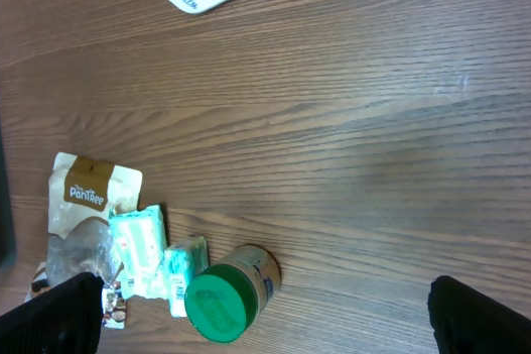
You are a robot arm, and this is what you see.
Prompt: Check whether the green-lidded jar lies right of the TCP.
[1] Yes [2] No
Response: [2] No

